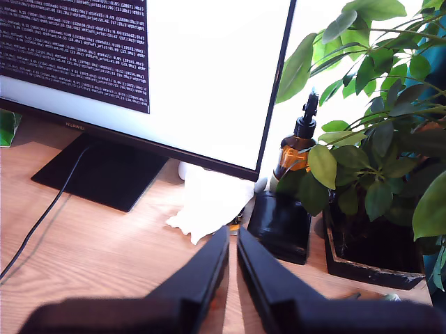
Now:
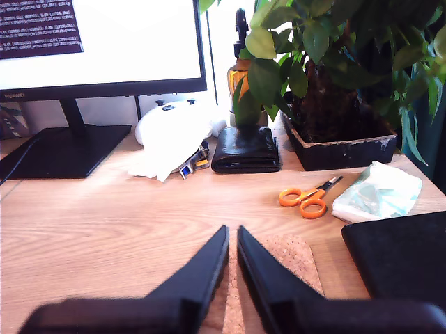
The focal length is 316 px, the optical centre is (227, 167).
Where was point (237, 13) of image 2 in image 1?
[310, 96]
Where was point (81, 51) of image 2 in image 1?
[148, 112]
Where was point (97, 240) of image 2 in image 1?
hidden
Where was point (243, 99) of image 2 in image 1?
[290, 175]
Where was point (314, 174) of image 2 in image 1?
[336, 281]
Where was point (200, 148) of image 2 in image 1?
[237, 216]
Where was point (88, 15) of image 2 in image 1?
[163, 88]
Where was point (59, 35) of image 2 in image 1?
[129, 92]
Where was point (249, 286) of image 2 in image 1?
on the gripper
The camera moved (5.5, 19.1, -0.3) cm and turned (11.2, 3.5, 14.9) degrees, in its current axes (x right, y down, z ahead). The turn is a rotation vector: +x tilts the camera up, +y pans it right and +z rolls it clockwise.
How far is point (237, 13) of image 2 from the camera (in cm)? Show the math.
In image 1: (310, 96)
Lens distortion: small
With the camera's turn undone = (310, 96) rotated by (-11.2, -3.5, -14.9) degrees = (275, 143)
Shift in y = 143 − 13 = 130 px
Pixels from centre = 143 − 167 = -24 px
Depth = (focal length × move down − pixels from centre × move ahead) / shift = (316 × 19.1 − (-24) × (-0.3)) / 130 = (6035.6 − 7.2) / 130 = 6028.4 / 130 = 46.4 cm
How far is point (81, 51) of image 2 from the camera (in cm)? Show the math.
In image 1: (148, 112)
Lens distortion: small
With the camera's turn undone = (148, 112) rotated by (-11.2, -3.5, -14.9) degrees = (124, 198)
Shift in y = 198 − 51 = 147 px
Pixels from centre = 198 − 167 = 31 px
Depth = (focal length × move down − pixels from centre × move ahead) / shift = (316 × 19.1 − 31 × (-0.3)) / 147 = (6035.6 − (-9.3)) / 147 = 6044.9 / 147 = 41.1 cm
